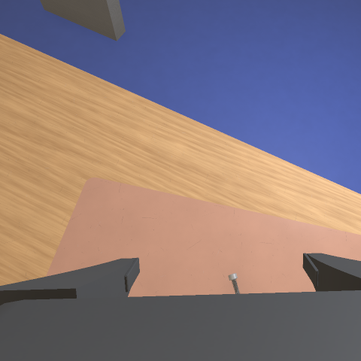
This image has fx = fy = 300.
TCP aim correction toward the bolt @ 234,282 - Right 2.1 cm, down 14.9 cm.
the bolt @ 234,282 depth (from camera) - 42.6 cm.
